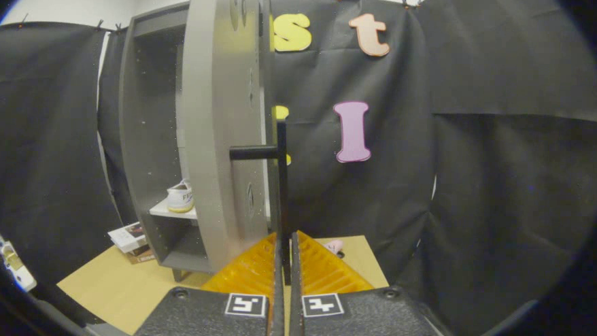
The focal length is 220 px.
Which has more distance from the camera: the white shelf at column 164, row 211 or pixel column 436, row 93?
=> pixel column 436, row 93
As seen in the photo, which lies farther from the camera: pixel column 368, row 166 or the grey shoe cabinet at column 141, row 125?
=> pixel column 368, row 166
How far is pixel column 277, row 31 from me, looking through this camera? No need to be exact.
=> about 0.82 metres
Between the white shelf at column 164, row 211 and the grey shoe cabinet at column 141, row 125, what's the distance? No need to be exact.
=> about 0.28 metres
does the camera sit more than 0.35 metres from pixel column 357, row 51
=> yes
